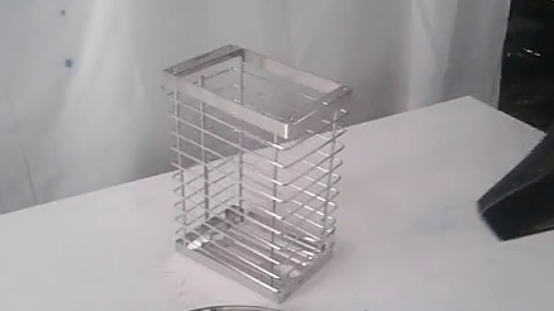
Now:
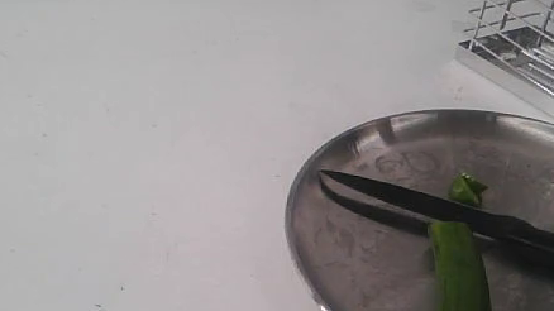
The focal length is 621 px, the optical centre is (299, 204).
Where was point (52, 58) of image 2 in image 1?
out of view
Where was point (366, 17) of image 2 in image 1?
[98, 220]
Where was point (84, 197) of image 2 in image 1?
out of view
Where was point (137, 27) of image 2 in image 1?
out of view
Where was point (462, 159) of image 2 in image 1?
out of view
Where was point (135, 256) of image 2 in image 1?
out of view
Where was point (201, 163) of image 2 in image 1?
out of view
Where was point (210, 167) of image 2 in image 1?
out of view
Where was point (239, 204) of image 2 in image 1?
out of view
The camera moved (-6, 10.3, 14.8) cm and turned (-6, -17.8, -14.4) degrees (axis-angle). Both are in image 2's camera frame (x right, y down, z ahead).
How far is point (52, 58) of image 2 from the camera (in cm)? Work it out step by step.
Same point in image 1: out of view, so can't triangulate
Estimated depth: about 53.5 cm
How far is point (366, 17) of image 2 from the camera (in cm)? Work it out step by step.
Same point in image 1: (98, 220)
Lens distortion: small
With the camera's turn undone = (98, 220) rotated by (6, 17.8, 14.4) degrees = (305, 131)
Parallax in y = 131 - 17 = 114 px
Pixels from centre = 131 - 204 = -73 px
Depth = (focal length * move down - pixels from centre * move ahead) / parallax = (621 * 10.3 - (-73) * 14.8) / 114 = (6396.3 - (-1080.4)) / 114 = 7476.7 / 114 = 65.6 cm
